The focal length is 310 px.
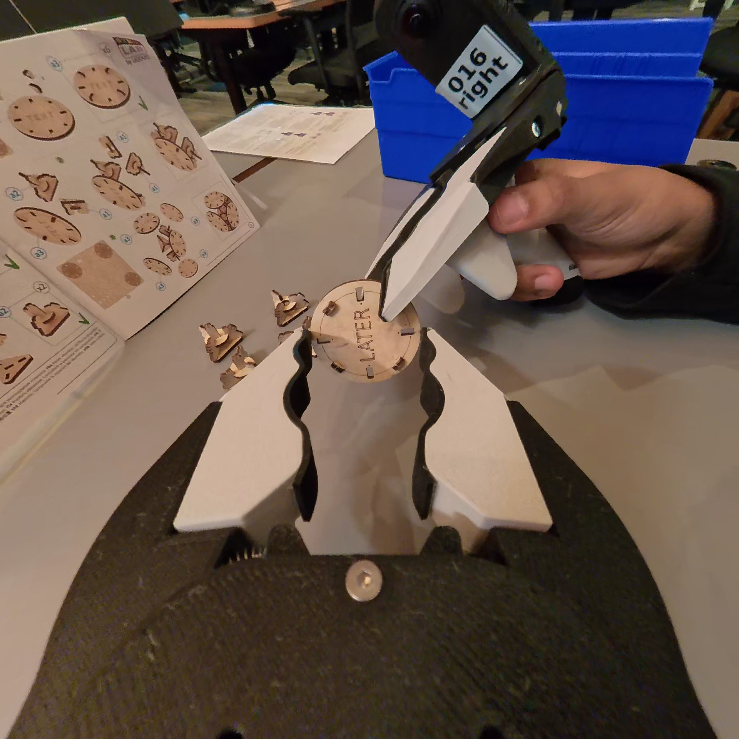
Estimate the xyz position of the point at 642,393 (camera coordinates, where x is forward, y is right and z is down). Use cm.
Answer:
(19.0, 16.8, 1.5)

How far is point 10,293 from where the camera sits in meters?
0.198

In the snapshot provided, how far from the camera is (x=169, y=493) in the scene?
0.222ft

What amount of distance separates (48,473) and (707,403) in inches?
15.81

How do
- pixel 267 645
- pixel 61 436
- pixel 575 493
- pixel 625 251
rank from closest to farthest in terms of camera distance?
pixel 267 645 < pixel 575 493 < pixel 625 251 < pixel 61 436

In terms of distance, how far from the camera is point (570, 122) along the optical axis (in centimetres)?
25.9

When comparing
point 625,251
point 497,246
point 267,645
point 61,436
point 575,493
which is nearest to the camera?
point 267,645

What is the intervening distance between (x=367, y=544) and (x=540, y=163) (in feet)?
0.757

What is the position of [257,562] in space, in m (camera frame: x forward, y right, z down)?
(0.052, -0.019, 0.033)

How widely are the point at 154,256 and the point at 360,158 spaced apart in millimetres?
307

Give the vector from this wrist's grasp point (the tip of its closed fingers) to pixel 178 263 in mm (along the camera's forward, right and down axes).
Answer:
(127, -172, -81)

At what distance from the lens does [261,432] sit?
83 millimetres

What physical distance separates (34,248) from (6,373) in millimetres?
85

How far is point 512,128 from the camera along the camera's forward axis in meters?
0.127

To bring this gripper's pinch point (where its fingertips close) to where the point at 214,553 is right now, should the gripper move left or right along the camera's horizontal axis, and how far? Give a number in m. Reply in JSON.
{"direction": "left", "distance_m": 0.028}

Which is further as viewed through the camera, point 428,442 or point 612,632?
point 428,442

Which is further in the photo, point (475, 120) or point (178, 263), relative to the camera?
point (178, 263)

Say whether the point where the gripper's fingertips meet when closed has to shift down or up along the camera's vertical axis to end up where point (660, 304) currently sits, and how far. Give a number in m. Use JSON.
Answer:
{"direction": "up", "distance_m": 0.029}

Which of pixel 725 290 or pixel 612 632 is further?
pixel 725 290

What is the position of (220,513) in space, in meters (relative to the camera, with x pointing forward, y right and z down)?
(0.064, -0.031, 0.030)

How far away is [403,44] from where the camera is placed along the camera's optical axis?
0.168 meters

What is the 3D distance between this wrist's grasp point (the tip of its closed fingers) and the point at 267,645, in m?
0.122

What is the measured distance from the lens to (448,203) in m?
0.130

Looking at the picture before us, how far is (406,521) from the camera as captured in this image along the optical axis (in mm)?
160

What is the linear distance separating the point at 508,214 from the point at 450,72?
0.343ft

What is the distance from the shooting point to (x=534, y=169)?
176 millimetres

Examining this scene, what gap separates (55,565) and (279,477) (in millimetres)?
186
